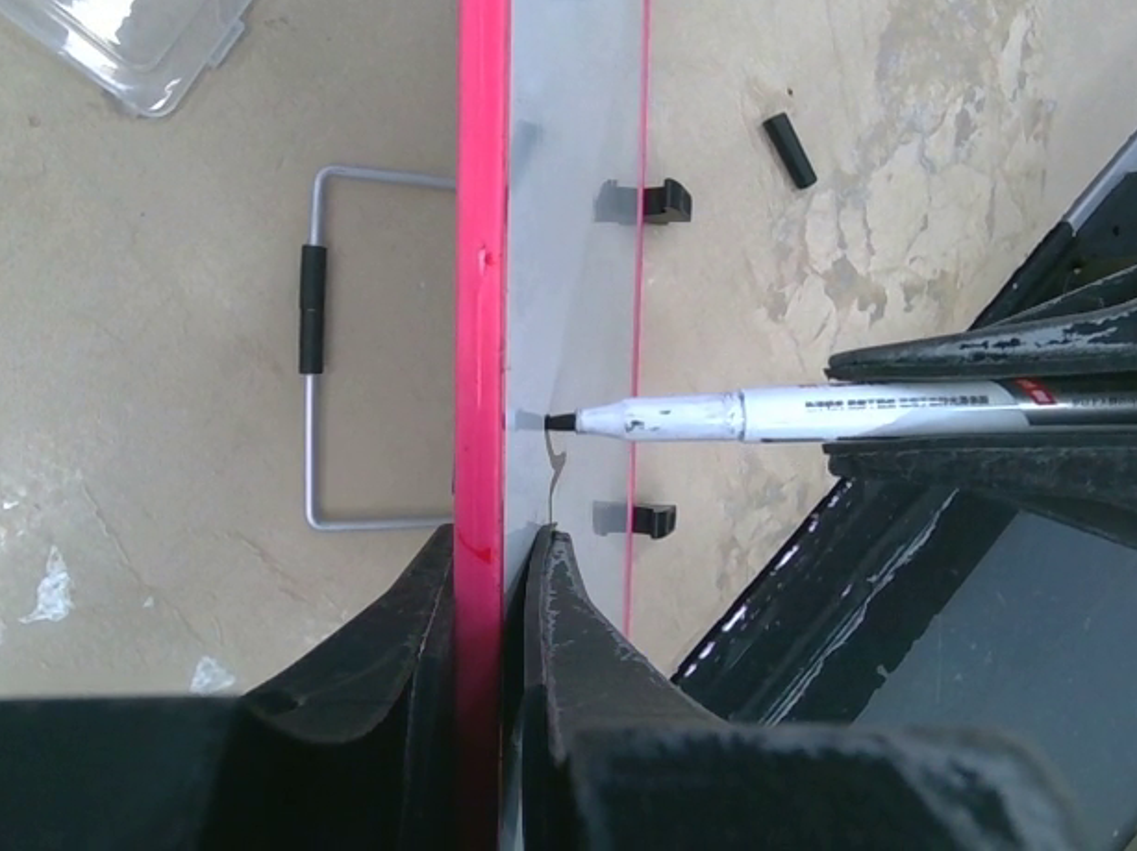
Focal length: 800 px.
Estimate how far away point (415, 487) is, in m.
0.357
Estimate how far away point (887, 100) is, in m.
0.439
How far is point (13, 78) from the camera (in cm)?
28.5
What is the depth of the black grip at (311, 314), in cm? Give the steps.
Physical span ≈ 5.2 cm
Edges: (310, 374), (314, 247)
Apparent span = √((314 - 310)² + (374 - 247)²) = 127 px
Depth = focal length · physical span / apparent span = 800 · 5.2 / 127 = 32.8 cm
